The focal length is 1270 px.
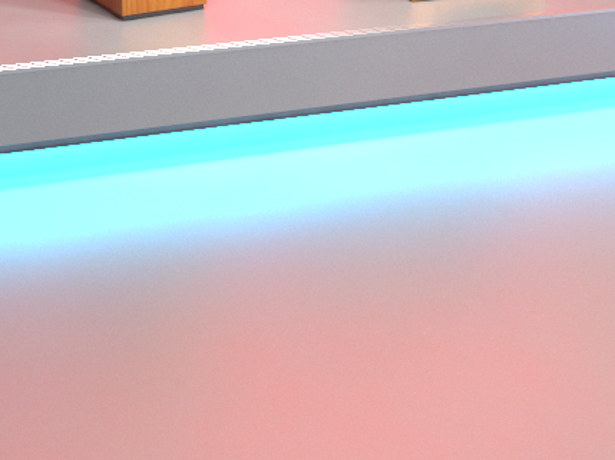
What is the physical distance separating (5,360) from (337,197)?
83 cm

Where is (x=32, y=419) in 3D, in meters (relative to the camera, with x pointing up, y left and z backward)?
(-0.27, 0.40, -1.82)

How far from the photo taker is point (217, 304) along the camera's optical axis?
213 cm

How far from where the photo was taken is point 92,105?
2484mm

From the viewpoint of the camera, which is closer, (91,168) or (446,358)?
(446,358)

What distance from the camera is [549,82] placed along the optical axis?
317 centimetres

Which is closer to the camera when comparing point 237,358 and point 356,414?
point 356,414

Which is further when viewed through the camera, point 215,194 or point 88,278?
point 215,194

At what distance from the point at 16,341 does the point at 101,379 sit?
0.18 meters

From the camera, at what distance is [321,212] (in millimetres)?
2467

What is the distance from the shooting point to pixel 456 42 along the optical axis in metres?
2.76

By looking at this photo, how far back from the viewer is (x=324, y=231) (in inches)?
94.3

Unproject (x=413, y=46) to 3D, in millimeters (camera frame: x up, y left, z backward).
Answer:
(391, -226, -2725)

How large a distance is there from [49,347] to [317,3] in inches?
46.4

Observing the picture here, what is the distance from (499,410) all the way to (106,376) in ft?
1.95

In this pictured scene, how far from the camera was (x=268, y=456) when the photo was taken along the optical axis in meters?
1.76

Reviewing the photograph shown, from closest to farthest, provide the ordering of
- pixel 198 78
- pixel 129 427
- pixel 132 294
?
1. pixel 129 427
2. pixel 132 294
3. pixel 198 78

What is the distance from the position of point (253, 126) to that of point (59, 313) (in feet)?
2.91

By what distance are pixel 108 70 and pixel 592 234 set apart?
0.98 m

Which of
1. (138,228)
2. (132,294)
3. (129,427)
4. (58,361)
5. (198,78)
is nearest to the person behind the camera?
(129,427)

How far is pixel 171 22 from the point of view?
269 cm

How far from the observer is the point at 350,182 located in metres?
2.60

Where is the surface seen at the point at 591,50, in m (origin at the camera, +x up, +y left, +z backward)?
(0.41, -0.65, -2.92)
